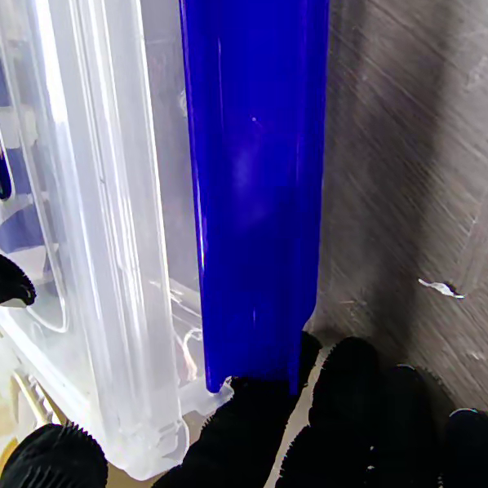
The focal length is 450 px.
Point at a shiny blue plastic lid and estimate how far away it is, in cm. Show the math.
Pixel: (250, 173)
Endpoints: (193, 184), (321, 184)
Size in pixels = 321 - 193 = 128 px
Real size ≈ 2.8 cm
Distance = focal length * real size / size in pixels = 450 * 2.8 / 128 = 9.8 cm
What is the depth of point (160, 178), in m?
0.102
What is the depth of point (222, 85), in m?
0.086
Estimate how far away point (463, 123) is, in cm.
10.1
